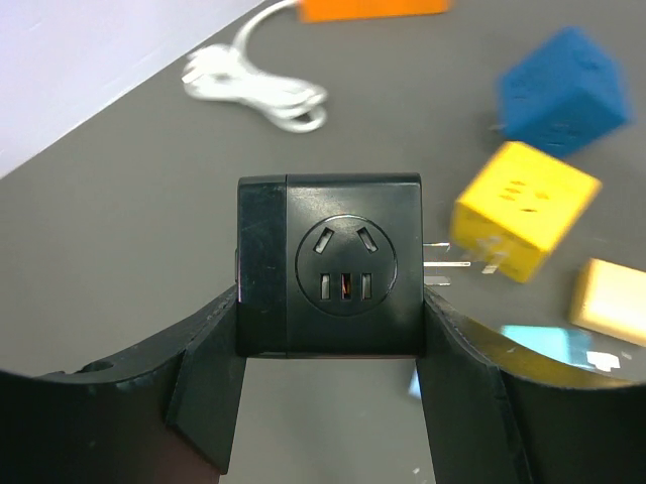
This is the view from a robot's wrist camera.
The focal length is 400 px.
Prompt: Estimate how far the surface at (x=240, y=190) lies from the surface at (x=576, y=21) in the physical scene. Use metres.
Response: around 0.406 m

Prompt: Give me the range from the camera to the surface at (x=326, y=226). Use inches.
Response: around 4.8 in

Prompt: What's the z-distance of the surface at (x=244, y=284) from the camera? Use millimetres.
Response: around 123 mm

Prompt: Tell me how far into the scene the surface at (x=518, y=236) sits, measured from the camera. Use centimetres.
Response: around 23.2 cm

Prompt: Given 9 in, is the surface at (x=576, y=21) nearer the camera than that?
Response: no

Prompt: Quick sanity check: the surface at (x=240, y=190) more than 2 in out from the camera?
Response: yes

